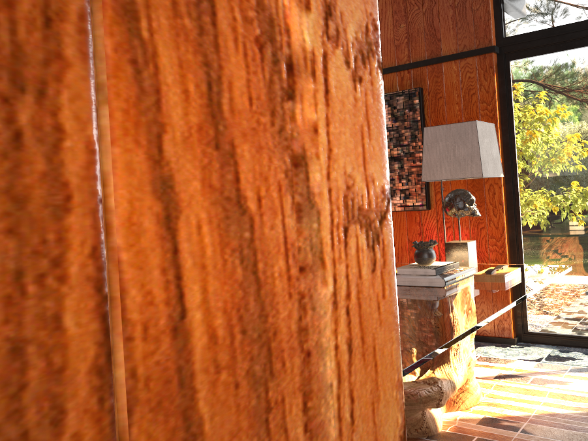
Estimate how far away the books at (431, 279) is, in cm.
265.2
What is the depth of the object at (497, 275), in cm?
258.3
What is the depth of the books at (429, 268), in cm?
266.5
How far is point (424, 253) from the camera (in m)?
2.625
